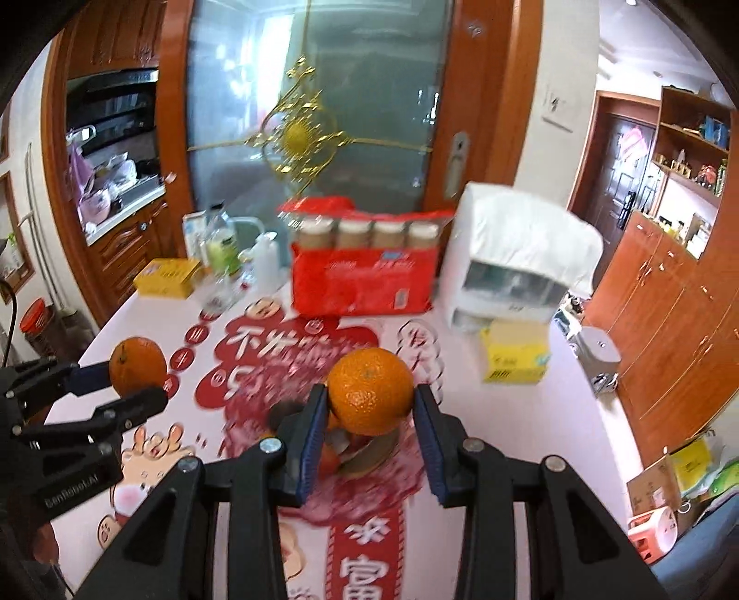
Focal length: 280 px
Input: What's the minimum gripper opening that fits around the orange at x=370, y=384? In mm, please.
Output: 35
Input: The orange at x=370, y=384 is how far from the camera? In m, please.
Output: 0.108
